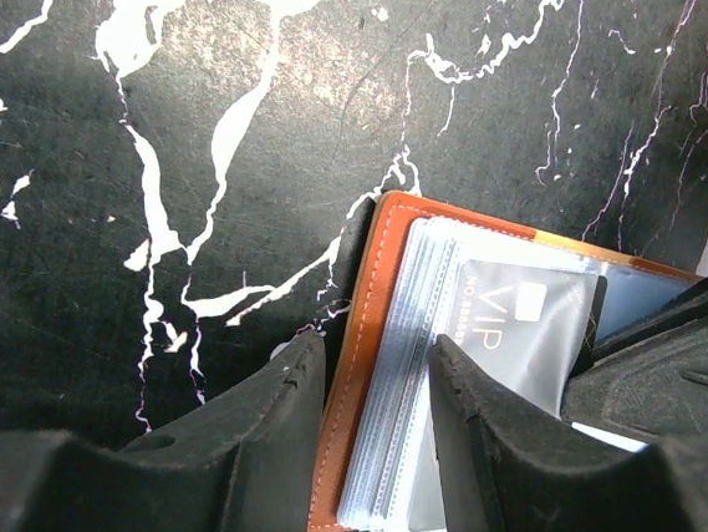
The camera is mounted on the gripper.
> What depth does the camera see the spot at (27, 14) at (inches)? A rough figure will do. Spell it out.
four inches
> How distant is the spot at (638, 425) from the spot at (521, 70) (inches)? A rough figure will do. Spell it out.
four inches
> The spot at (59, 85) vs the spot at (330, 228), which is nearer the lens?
the spot at (59, 85)
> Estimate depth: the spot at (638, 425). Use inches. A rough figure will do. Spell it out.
six inches
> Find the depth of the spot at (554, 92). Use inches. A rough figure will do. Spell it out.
six inches
